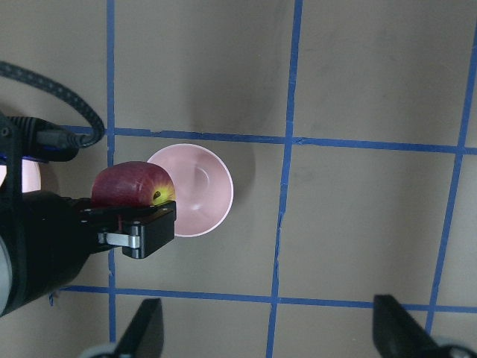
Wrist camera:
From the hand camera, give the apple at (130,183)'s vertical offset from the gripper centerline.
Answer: Up 4.2 cm
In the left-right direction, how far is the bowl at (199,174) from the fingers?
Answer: Left 7.2 cm
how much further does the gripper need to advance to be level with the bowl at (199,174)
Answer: 33.0 cm
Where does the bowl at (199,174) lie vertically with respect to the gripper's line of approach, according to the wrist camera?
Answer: Up 3.1 cm
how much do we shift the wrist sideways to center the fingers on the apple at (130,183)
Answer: Left 10.5 cm
